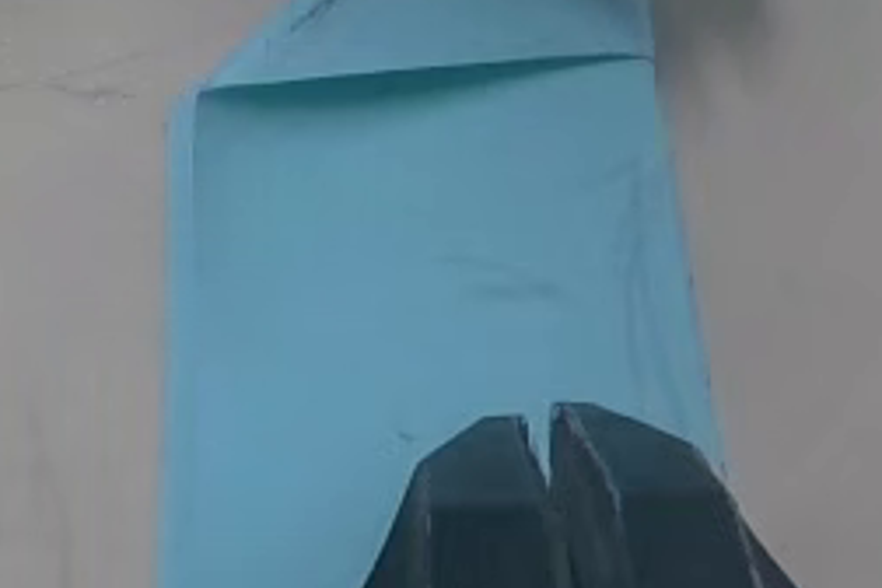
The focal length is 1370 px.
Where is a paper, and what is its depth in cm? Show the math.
Location: (425, 197)
Edge pixels: (169, 354), (704, 369)
Size in the image = sqrt((704 - 169)**2 + (369 - 354)**2) = 535 px
Physical size ~ 4.2 cm
Depth = focal length * physical size / size in the image = 1370 * 4.2 / 535 = 10.8 cm
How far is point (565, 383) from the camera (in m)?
0.106
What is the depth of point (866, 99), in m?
0.117
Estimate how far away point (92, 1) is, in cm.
12.9
